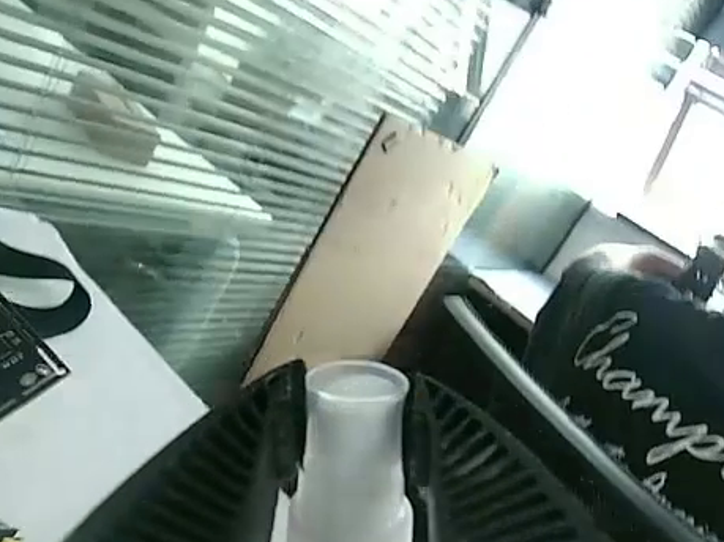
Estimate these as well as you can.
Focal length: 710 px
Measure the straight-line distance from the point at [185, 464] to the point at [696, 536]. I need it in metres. 0.52 m
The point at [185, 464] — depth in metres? 0.10 m
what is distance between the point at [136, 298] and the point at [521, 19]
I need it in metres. 0.88 m
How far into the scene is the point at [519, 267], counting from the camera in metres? 2.13 m
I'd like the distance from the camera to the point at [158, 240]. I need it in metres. 1.03 m
